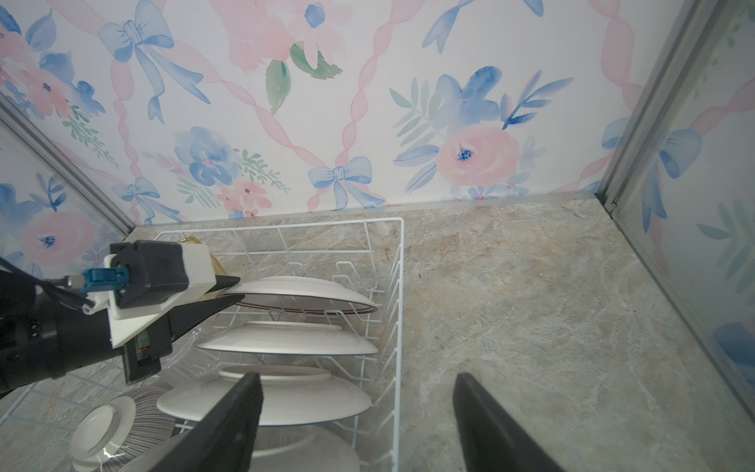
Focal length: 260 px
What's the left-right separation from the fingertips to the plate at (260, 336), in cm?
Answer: 8.2 cm to the left.
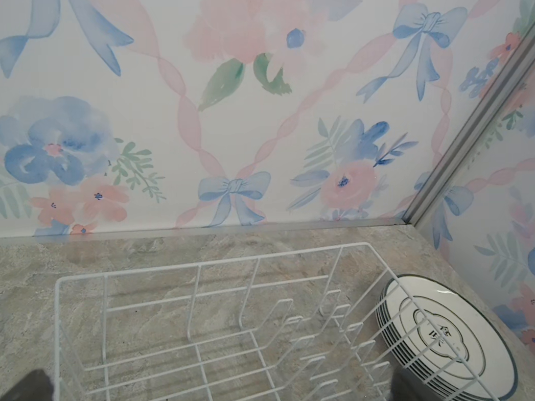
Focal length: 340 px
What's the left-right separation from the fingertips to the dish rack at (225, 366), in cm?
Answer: 1.2 cm to the right.
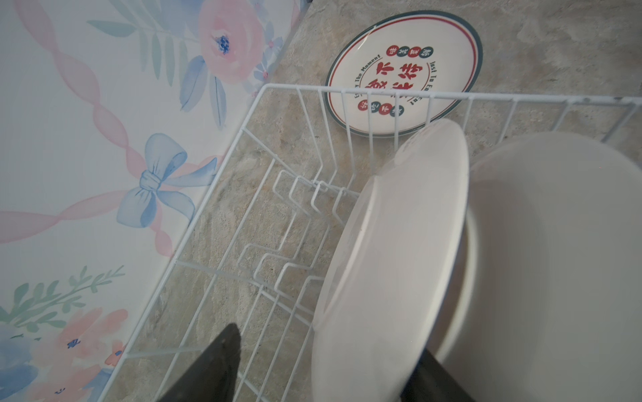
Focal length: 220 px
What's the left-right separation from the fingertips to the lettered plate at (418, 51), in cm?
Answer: 14.9 cm to the right.
